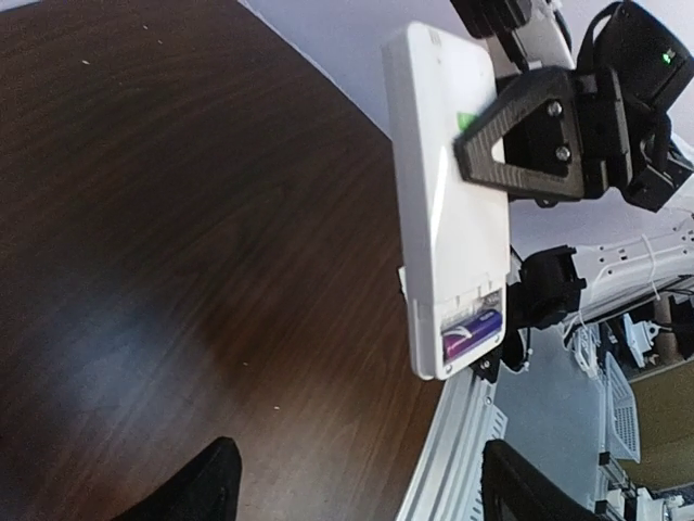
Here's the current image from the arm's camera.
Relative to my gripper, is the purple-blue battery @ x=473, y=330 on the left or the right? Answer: Right for the purple-blue battery @ x=473, y=330.
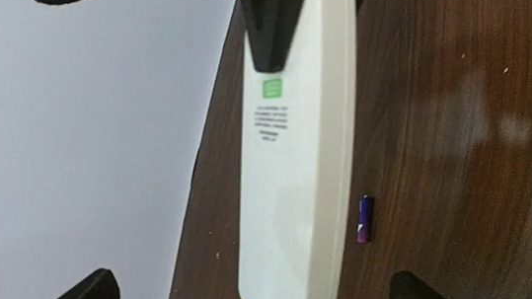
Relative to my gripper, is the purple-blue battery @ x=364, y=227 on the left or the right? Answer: Right for the purple-blue battery @ x=364, y=227.
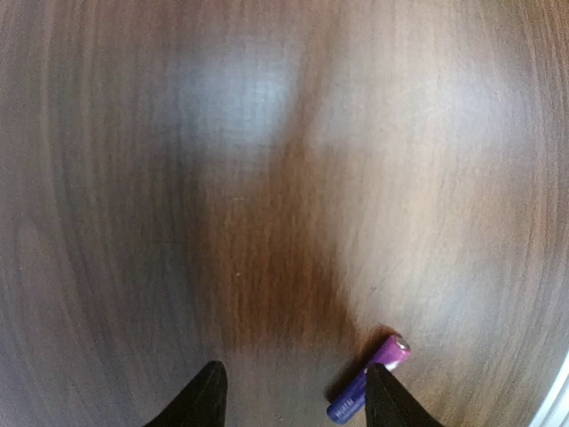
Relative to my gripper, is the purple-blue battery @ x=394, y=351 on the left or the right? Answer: Right for the purple-blue battery @ x=394, y=351.
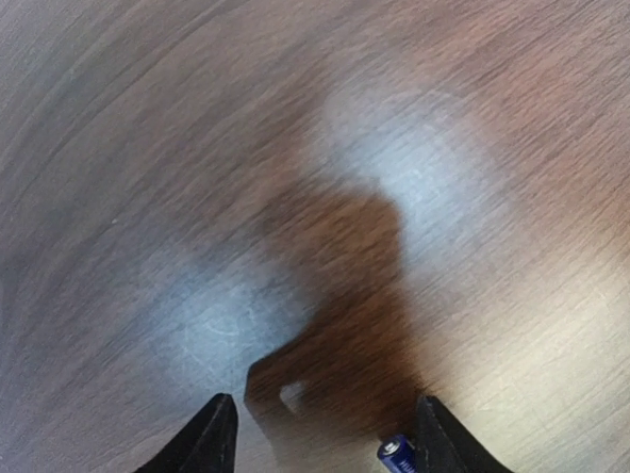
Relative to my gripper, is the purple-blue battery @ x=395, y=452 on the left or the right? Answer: Right for the purple-blue battery @ x=395, y=452.
